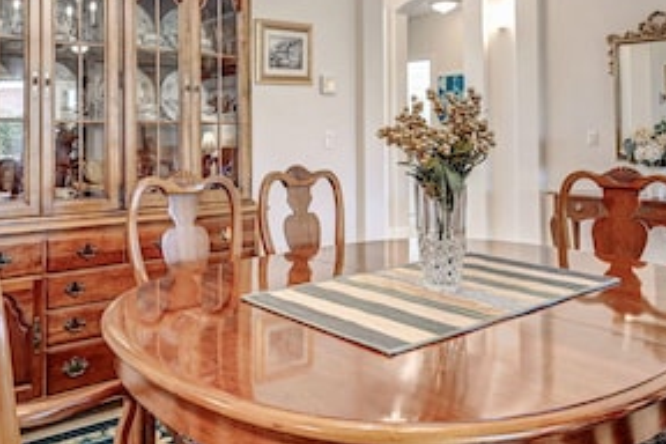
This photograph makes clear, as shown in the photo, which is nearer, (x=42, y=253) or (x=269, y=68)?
(x=42, y=253)

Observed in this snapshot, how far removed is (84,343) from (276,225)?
1515 mm

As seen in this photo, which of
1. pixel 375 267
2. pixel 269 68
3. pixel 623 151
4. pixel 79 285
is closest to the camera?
pixel 375 267

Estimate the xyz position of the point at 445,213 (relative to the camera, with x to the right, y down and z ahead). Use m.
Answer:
(0.29, -0.03, 1.74)

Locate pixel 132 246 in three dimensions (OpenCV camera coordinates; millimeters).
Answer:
(-642, 75, 1902)

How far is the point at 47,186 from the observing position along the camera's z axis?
233 centimetres

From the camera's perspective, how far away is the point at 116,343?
1268 millimetres

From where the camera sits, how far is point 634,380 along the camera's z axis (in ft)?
3.99

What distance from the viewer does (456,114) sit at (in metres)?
1.68

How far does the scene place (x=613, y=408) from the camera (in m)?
1.12

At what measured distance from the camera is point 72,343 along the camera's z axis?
2.41 meters

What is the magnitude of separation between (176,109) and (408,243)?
1206 mm

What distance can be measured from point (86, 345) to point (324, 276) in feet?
3.84

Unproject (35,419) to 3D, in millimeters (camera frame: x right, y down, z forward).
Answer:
(-590, 386, 1198)

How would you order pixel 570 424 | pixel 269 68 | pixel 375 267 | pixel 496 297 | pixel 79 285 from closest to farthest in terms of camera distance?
pixel 570 424, pixel 496 297, pixel 375 267, pixel 79 285, pixel 269 68

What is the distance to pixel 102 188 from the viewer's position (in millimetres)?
2547

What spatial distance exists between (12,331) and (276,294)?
1.27 m

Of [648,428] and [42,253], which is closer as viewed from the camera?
[648,428]

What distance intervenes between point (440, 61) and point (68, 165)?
6.54 m

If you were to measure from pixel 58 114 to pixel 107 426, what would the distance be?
128 cm

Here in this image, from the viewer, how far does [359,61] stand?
3933mm

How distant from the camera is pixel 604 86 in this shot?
508 cm

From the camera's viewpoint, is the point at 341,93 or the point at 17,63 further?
the point at 341,93
